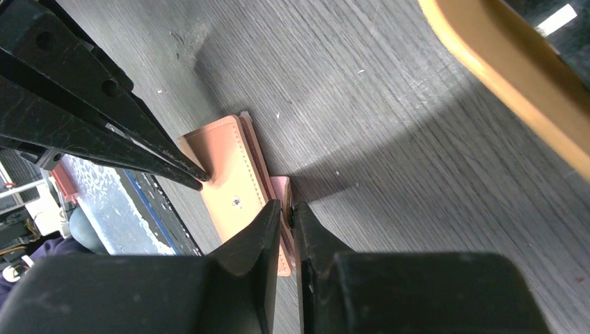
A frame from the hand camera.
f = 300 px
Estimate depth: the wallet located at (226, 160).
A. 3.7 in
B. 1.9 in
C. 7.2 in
C
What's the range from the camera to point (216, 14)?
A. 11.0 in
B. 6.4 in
B
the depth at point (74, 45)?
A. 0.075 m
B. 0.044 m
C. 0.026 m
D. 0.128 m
D
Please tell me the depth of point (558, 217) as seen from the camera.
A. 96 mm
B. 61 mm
A
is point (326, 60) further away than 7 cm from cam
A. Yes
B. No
A
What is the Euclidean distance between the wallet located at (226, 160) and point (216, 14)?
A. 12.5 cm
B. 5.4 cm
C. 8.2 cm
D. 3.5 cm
C
